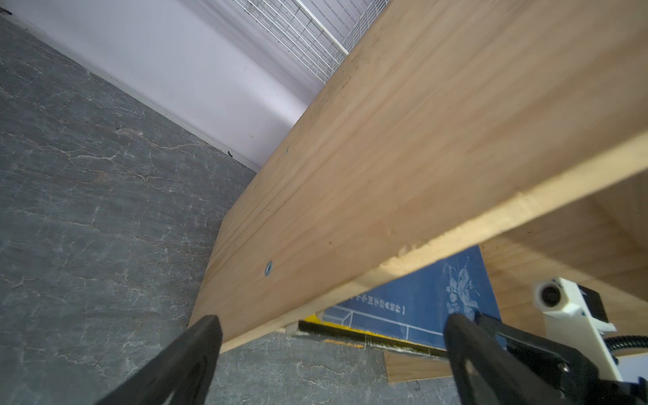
Depth to the surface at column 512, row 208, please. Roughly is fine. Reply in plain English.
I'd estimate 6 centimeters.
Tell me how far into the scene the surface at column 527, row 364 sits, measured from the camera. Roughly is fine. Reply in plain English.
Approximately 20 centimeters.
What's the range from the camera to the surface at column 151, row 70? Roughly is fine. Reply in plain English.
39 centimeters, roughly.
